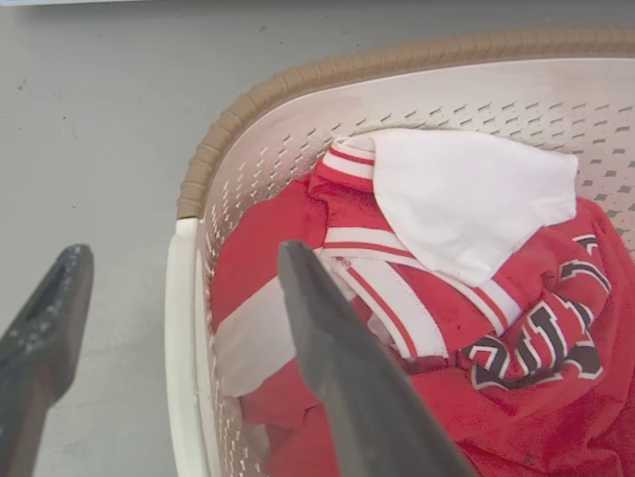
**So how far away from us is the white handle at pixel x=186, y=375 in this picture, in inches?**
It's about 7.1 in away.

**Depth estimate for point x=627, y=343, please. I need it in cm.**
Maybe 33.7 cm.

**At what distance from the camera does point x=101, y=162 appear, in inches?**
About 13.9 in from the camera.

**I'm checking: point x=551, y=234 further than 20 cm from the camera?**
Yes.

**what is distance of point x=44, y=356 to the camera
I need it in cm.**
That's 6.8 cm.

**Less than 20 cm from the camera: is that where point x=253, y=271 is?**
No.

